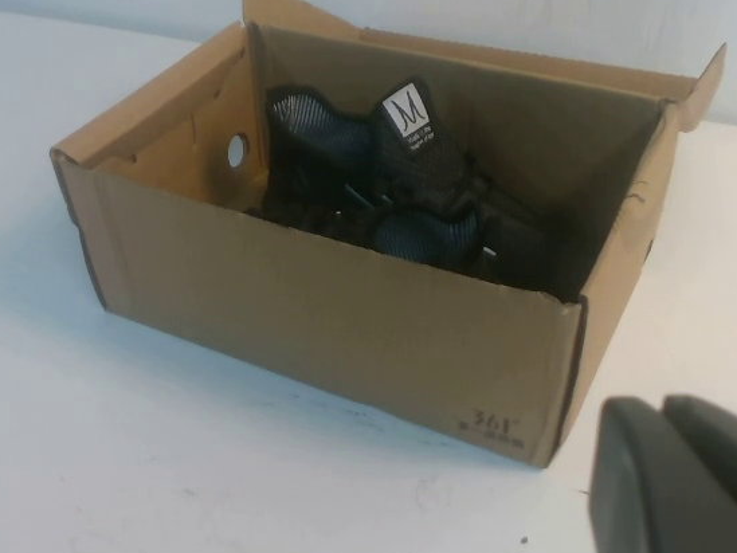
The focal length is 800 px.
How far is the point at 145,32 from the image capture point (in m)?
0.909

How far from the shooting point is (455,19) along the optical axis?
763 mm

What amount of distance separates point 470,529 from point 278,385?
147 millimetres

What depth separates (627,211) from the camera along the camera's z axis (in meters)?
0.431

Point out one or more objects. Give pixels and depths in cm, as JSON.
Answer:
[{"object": "tagged shoe", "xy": [367, 159], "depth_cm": 55.0}, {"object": "box", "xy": [325, 308], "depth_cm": 44.3}]

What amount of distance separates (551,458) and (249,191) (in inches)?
13.11

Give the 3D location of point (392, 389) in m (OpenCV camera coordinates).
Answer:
(0.014, 0.065, 0.463)

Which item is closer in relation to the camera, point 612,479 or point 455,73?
point 612,479

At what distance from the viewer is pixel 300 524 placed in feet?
1.385

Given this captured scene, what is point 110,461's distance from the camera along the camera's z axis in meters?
0.452

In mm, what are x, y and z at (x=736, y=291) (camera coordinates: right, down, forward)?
(256, 11, 576)

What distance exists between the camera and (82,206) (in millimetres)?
483

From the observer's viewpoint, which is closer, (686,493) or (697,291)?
(686,493)

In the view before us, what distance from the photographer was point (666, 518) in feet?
0.271

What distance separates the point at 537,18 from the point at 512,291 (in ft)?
1.431

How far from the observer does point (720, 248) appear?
2.011 ft

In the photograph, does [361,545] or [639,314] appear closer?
[361,545]

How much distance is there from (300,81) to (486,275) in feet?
0.749
